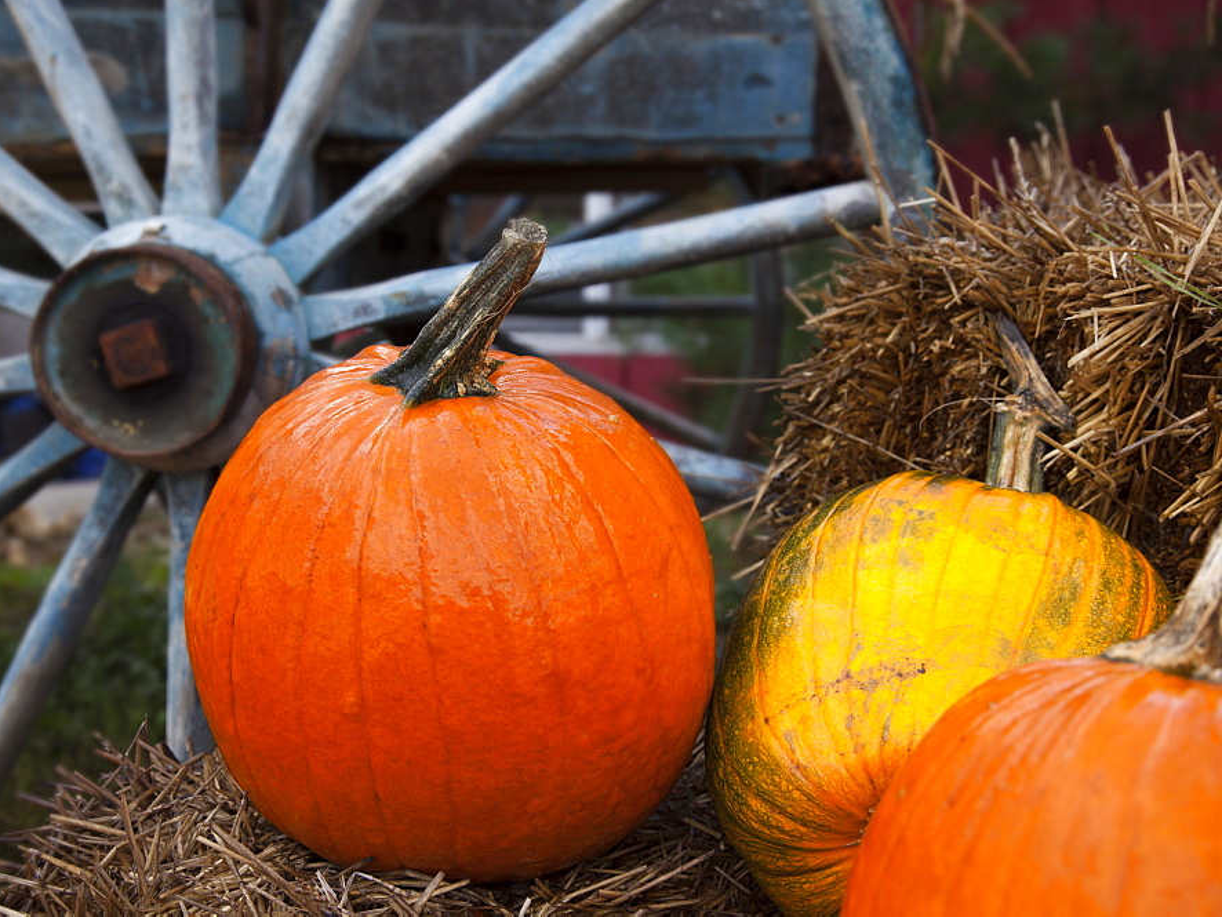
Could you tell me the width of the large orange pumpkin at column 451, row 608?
about 11.5in

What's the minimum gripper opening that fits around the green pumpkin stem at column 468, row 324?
about 1.4in

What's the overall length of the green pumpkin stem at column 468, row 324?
about 5.1in

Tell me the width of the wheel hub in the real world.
about 7.1in

